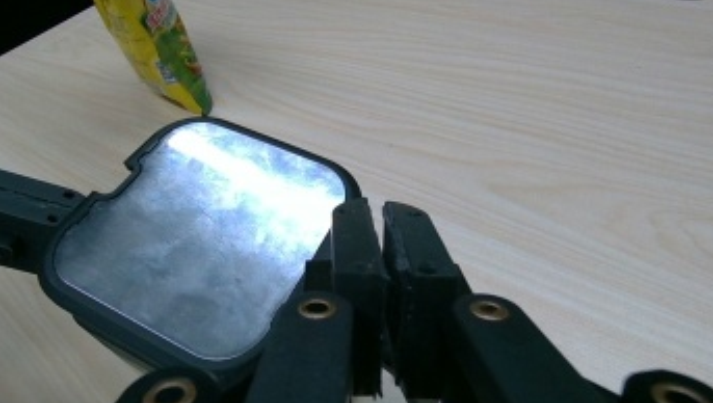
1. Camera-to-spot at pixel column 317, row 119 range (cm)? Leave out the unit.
30.8
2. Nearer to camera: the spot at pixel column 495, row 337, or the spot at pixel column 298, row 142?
spot at pixel column 495, row 337
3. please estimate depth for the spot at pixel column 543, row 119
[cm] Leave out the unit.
28.2
